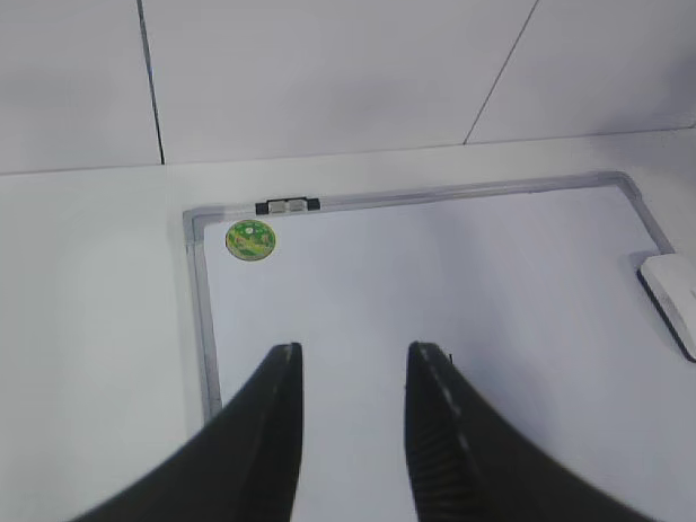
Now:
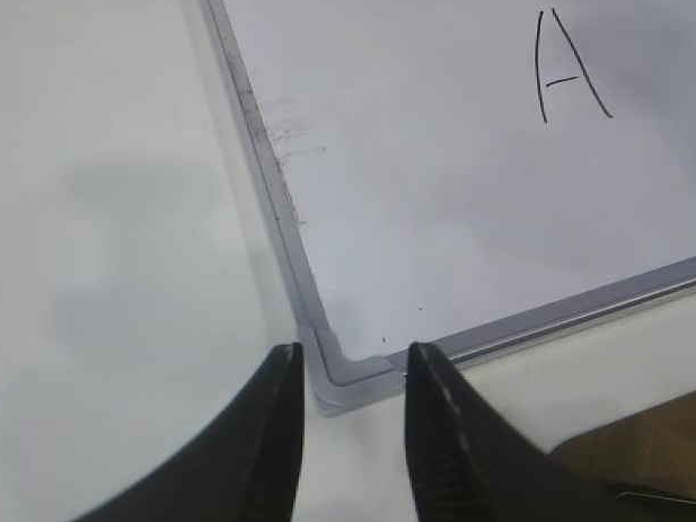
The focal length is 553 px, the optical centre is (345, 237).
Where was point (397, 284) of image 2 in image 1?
out of view
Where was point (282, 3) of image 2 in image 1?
[253, 311]
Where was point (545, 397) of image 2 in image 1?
out of view
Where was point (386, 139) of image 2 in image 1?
[314, 464]
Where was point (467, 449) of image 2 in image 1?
on the gripper
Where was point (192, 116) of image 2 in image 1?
[165, 416]
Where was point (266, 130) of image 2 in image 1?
hidden
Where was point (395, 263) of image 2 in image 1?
out of view
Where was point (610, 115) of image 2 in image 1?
hidden
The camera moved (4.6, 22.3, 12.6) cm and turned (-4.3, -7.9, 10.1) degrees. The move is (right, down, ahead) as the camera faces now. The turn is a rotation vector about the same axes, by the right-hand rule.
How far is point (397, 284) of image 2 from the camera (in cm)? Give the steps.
In image 1: out of view, so can't triangulate
Estimated depth ~ 32.2 cm
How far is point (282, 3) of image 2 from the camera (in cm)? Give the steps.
In image 1: (253, 311)
Lens distortion: small
With the camera's turn undone = (253, 311) rotated by (4.3, 7.9, -10.1) degrees = (341, 277)
Shift in y = 277 - 3 = 274 px
Pixels from centre = 277 - 237 = 40 px
Depth = (focal length * move down - pixels from centre * move ahead) / shift = (553 * 22.3 - 40 * 12.6) / 274 = (12331.9 - 504) / 274 = 11827.9 / 274 = 43.2 cm
